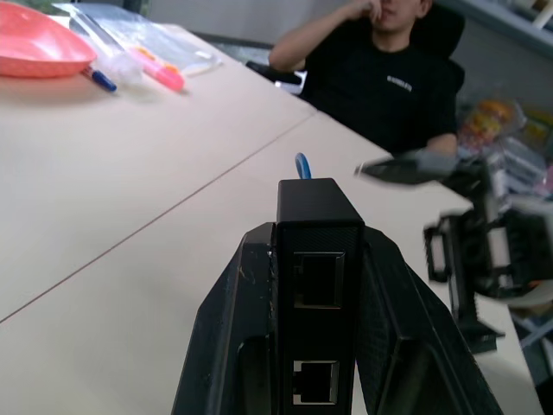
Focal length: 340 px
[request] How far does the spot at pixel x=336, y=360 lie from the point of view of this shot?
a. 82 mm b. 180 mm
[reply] a
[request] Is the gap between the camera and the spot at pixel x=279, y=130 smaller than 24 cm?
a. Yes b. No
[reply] b
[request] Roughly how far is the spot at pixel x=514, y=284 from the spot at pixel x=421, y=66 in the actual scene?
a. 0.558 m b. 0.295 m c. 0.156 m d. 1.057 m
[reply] d
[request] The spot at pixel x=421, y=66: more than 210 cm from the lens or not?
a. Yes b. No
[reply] b
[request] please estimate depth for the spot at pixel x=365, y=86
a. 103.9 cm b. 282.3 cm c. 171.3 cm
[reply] a
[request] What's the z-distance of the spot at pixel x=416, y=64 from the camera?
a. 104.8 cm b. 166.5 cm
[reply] a
